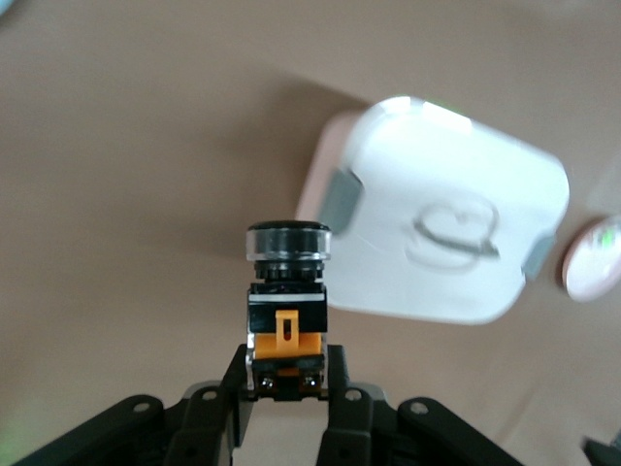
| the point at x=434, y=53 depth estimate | 20.1 inches |
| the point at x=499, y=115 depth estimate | 23.1 inches |
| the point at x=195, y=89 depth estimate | 17.1 inches |
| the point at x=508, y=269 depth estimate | 19.8 inches |
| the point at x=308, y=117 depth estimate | 19.3 inches |
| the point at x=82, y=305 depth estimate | 19.3 inches |
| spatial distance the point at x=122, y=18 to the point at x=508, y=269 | 21.5 inches |
